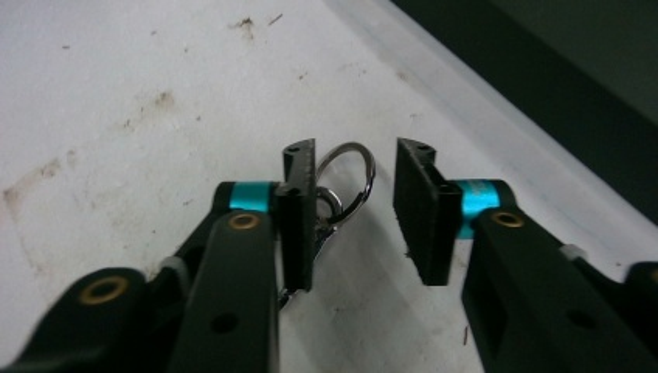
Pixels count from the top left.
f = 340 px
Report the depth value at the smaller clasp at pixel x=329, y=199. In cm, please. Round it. The smaller clasp at pixel x=329, y=199 sits about 12 centimetres away.
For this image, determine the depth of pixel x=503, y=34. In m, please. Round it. Roughly 0.11 metres from the viewpoint.
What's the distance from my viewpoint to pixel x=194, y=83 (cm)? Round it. That's 14 centimetres.
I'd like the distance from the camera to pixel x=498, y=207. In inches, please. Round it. About 3 inches.
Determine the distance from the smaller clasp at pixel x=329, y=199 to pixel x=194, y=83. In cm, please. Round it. Approximately 8 centimetres.
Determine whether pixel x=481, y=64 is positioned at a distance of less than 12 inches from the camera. Yes
